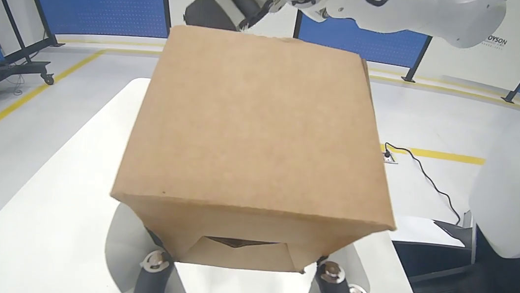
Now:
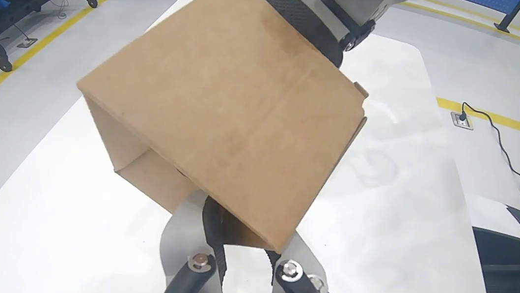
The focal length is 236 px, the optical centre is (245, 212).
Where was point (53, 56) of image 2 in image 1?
[8, 129]
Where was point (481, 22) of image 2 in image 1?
[390, 77]
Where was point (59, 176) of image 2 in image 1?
[24, 235]
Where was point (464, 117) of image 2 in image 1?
[388, 154]
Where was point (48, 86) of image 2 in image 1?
[2, 158]
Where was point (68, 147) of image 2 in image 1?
[33, 209]
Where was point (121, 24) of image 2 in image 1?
[77, 99]
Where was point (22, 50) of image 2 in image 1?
out of view
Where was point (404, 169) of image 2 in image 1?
hidden
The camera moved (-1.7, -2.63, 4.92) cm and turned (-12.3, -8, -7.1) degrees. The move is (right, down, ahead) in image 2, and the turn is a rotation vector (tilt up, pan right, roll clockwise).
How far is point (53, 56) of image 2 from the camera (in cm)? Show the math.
In image 1: (8, 129)
Lens distortion: too large to triangulate
Depth ≈ 148.8 cm
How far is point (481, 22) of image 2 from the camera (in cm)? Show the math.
In image 1: (390, 77)
Lens distortion: too large to triangulate
Depth ≈ 208.7 cm
